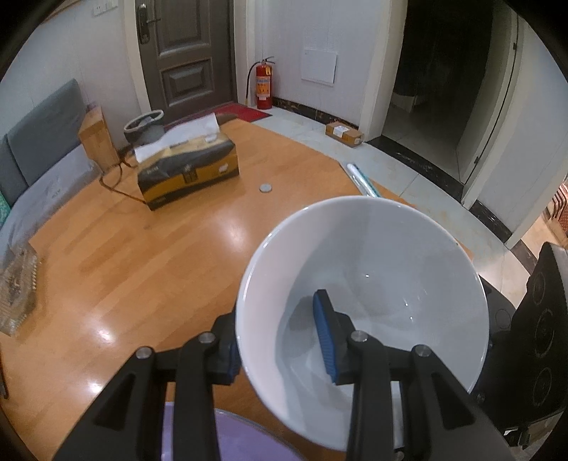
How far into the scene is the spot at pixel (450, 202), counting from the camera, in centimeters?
Its depth is about 105.4 centimeters.
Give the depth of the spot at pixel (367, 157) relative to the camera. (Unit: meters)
Looks like 1.263 meters.
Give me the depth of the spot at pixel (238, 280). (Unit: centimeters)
That's 23.4 centimeters.
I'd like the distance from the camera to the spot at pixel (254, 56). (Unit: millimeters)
1416 millimeters from the camera.
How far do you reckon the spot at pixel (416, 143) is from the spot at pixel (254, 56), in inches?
I'd say 64.3 inches.
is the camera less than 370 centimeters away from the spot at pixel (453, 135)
yes
